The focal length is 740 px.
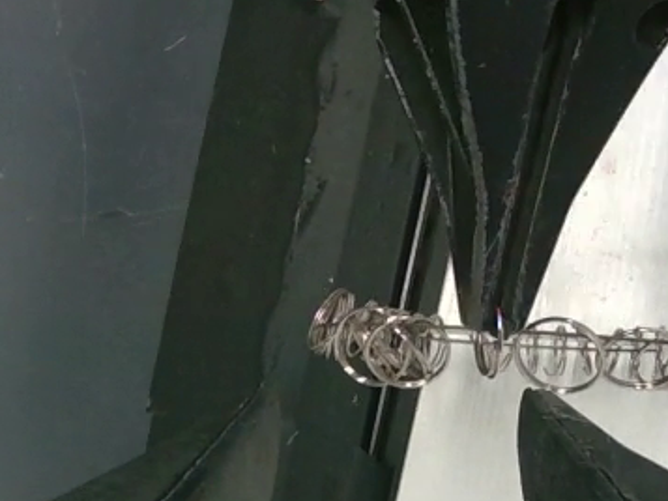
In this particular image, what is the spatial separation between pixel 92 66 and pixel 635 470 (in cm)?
45.3

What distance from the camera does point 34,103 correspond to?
1.626 feet

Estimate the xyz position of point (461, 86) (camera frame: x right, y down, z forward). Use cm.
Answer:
(2.2, -2.8, 12.9)

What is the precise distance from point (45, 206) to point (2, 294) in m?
0.063

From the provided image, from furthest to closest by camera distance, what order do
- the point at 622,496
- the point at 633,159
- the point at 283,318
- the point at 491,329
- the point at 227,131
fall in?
the point at 227,131 → the point at 283,318 → the point at 633,159 → the point at 491,329 → the point at 622,496

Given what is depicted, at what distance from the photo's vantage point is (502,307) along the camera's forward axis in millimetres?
162

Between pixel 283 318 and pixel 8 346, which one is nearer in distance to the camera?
pixel 283 318

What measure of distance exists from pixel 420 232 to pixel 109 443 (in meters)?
0.222

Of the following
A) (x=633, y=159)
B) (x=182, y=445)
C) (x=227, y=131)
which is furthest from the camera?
(x=227, y=131)

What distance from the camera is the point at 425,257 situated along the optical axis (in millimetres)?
375

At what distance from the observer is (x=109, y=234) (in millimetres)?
458

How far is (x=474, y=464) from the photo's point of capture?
13.69 inches

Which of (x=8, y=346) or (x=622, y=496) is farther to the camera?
(x=8, y=346)

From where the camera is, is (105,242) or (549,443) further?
(105,242)

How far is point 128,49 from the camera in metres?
0.471

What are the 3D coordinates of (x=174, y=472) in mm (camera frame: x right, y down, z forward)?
(-21, 29, 98)

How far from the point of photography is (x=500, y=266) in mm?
155

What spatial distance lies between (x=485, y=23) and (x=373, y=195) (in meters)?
0.271

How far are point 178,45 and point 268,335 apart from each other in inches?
7.18

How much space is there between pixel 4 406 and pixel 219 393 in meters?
0.157

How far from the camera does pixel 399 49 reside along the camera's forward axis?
0.175 meters

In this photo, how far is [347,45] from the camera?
40.6 centimetres

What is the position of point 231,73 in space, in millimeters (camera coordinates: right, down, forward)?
(-57, -99, 435)
